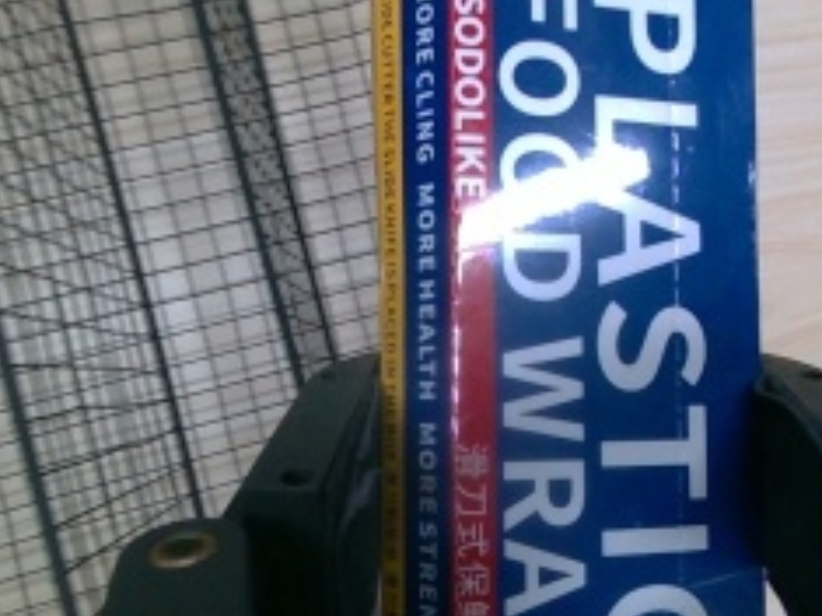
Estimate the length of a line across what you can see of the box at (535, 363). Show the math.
Real span: about 4.6 cm
Endpoints: (384, 364), (758, 362)
Span in pixels = sqrt((758 - 384)^2 + (364 - 362)^2) = 374 px
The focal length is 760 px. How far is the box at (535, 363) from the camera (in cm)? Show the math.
Distance from the camera = focal length * real span / span in pixels = 760 * 4.6 / 374 = 9.3 cm
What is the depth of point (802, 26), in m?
0.382
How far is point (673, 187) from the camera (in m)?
0.094
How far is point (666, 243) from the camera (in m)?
0.094
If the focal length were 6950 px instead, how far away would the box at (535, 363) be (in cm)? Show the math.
Distance from the camera = focal length * real span / span in pixels = 6950 * 4.6 / 374 = 85.5 cm
